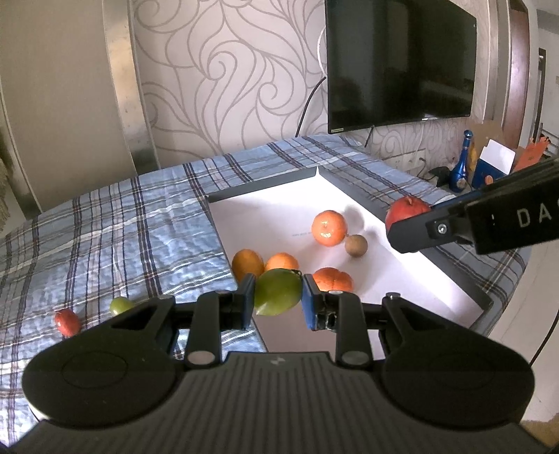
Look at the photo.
From the lens, pixel (271, 85) is about 619 mm away.
The range from the camera to pixel (473, 188) is 1088 mm.
Given pixel (105, 141) and pixel (441, 310), the farther one from the lens is pixel (105, 141).
Measured in 3D, the distance from pixel (441, 310) to pixel (105, 141) is 639 mm.
Pixel (407, 177) has a depth from the camera of 428 mm.
The distance from the camera to pixel (434, 344) is 57 mm.
The image puts pixel (67, 153) at a depth of 421 mm.
